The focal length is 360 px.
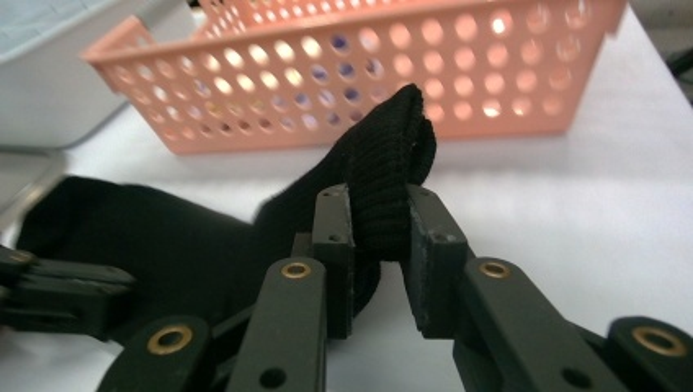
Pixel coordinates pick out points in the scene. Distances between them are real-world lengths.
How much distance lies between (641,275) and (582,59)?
98mm

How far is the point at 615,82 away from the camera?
0.720 ft

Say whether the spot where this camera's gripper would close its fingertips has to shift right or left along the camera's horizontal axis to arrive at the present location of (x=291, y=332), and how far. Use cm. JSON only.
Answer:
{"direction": "left", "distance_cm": 1.7}

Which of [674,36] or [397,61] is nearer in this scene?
[397,61]

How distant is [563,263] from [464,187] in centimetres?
5.8

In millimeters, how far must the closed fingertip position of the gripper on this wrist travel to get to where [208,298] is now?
101

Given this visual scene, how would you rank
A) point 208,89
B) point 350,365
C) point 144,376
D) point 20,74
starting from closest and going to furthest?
point 144,376 < point 350,365 < point 208,89 < point 20,74

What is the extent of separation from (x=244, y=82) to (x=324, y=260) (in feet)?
0.528

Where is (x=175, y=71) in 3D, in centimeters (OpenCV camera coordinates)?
(-9.8, -7.2, 20.4)

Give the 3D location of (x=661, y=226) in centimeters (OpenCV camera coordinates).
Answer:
(13.4, 1.3, 14.9)

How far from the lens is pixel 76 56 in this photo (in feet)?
0.958

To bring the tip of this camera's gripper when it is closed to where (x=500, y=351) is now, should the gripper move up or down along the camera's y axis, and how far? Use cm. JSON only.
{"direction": "down", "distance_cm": 1.7}

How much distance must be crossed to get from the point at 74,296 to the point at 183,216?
0.069 metres

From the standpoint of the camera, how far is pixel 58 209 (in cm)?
21.8

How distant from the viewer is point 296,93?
8.03 inches

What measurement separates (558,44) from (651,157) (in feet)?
0.247

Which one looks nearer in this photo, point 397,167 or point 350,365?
point 397,167

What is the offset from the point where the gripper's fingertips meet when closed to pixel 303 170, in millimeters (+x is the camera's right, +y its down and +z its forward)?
(-35, -22, 112)

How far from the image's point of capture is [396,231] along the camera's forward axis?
8.9 centimetres

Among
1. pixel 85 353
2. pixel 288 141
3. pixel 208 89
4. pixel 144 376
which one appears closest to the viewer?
pixel 144 376

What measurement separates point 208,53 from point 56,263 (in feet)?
0.416

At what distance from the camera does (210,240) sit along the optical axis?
0.625 feet

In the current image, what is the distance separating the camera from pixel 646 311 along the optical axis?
0.128 metres

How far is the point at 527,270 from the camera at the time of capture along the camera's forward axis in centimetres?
14.8

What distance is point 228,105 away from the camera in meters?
0.218

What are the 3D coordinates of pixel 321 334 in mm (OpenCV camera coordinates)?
(-4, 21, 54)

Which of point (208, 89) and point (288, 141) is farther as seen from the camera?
point (288, 141)
